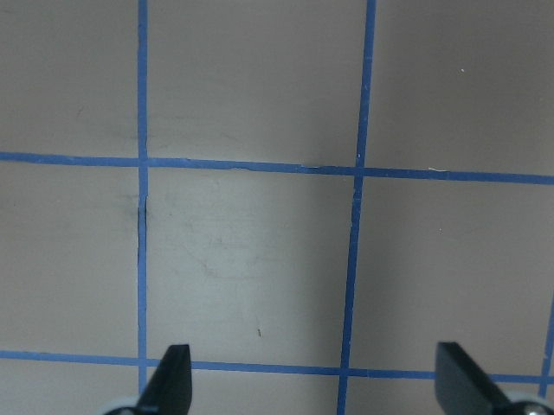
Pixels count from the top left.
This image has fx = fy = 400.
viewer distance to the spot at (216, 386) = 48.2 cm
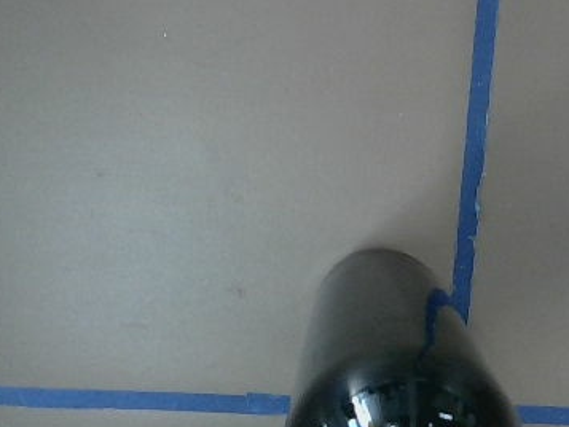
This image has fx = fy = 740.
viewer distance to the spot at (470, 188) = 34.3 cm
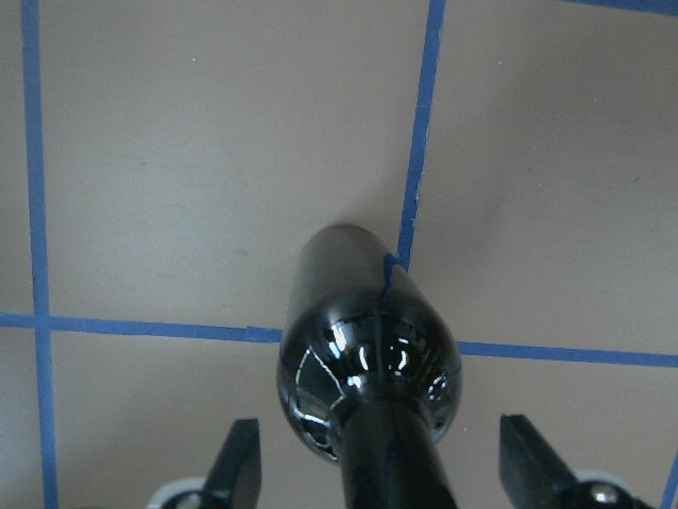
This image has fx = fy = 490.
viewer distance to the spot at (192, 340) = 34.2 cm
